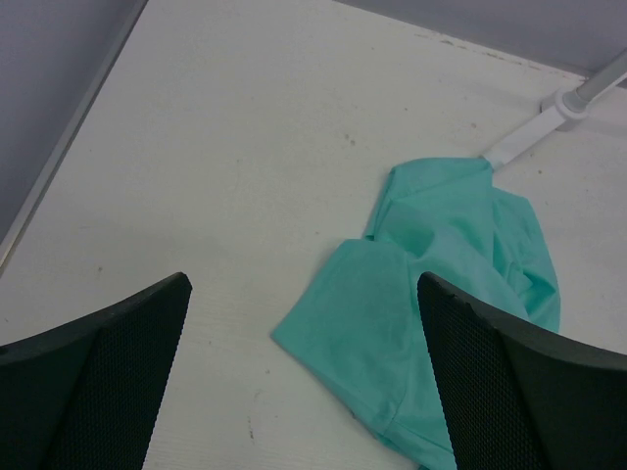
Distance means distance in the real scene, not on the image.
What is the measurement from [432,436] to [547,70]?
57.6 cm

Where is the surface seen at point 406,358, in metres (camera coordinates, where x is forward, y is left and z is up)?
(0.361, -0.082, -0.114)

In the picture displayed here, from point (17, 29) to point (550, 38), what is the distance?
71.4cm

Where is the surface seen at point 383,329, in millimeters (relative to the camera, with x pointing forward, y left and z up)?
(369, -62, -88)

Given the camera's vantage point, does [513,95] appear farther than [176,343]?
Yes

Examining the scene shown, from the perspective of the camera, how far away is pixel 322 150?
1.538 ft

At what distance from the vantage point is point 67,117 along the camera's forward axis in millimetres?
439

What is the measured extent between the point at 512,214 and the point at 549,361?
0.453 m

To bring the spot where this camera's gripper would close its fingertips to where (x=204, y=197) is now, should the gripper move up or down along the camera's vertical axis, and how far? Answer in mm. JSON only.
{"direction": "up", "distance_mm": 69}

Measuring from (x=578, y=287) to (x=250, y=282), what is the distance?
0.393 metres

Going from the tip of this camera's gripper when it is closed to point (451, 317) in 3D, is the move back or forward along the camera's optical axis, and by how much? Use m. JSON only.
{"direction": "back", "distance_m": 0.032}

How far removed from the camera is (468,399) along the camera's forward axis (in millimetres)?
102

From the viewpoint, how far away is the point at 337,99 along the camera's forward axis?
0.502 metres

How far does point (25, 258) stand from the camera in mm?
367

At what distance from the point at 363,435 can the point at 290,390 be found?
0.081m

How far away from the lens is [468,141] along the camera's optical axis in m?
0.515

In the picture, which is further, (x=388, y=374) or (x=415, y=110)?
(x=415, y=110)

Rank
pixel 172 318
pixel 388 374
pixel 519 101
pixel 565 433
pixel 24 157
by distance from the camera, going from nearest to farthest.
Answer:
pixel 565 433 → pixel 172 318 → pixel 388 374 → pixel 24 157 → pixel 519 101

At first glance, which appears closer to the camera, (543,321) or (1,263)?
(1,263)

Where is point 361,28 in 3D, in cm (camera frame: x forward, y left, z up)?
(55.8, -6.1, 30.8)

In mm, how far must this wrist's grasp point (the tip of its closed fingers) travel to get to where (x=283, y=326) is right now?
244

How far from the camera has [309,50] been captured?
1.724ft

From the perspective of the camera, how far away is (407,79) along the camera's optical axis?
1.760 feet

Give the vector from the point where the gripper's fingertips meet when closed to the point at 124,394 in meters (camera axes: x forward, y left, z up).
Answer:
(-0.046, 0.045, -0.018)

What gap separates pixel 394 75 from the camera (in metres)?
0.535

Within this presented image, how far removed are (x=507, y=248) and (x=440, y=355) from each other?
1.129ft

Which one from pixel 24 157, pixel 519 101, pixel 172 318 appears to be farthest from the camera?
pixel 519 101
